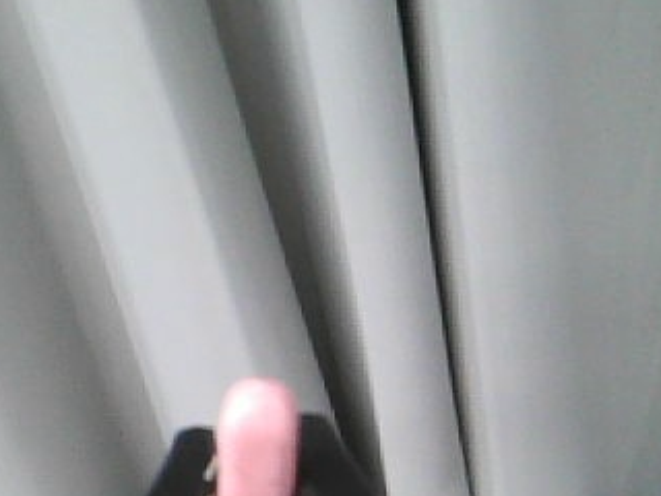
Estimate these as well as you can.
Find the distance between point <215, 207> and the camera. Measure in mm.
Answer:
416 mm
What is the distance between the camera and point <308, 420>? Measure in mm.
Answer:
113 mm
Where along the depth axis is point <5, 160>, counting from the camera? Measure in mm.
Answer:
447 mm
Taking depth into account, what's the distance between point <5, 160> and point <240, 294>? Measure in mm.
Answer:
123 mm
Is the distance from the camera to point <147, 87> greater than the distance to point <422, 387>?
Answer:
no
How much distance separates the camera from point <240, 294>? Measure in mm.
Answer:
435 mm
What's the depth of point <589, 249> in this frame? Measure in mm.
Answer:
450 mm
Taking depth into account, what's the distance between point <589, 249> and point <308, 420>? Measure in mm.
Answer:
356 mm
